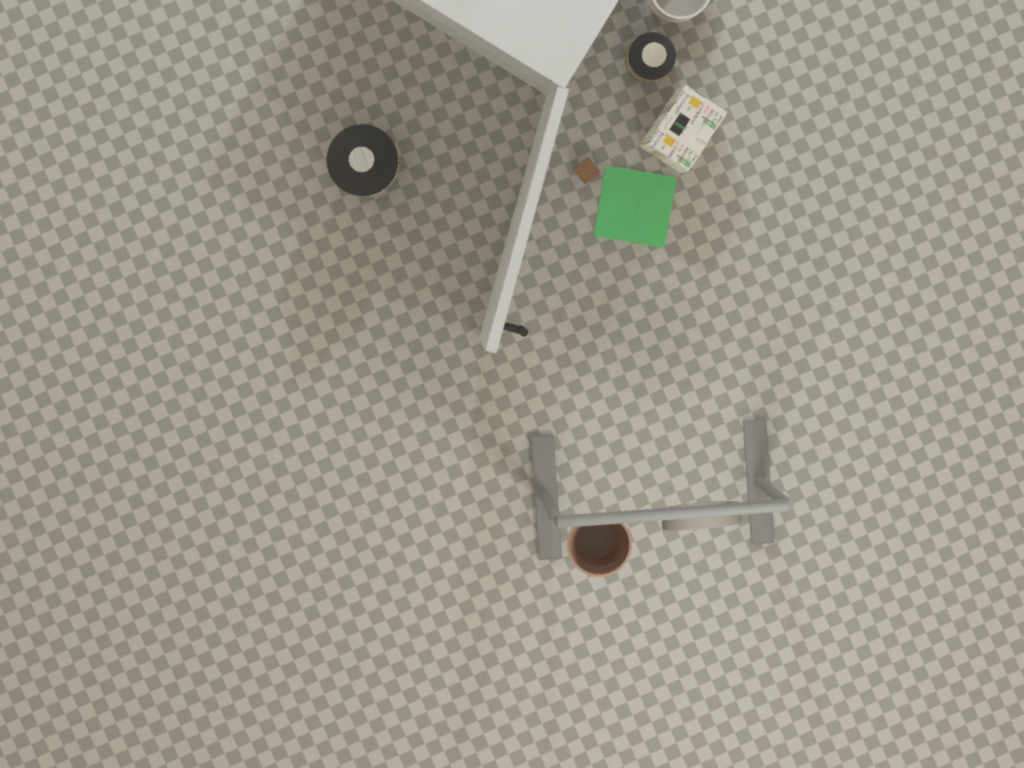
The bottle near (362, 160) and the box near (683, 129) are 42 centimeters apart.
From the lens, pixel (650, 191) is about 509 centimeters away.
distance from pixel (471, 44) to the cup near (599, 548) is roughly 70 centimeters
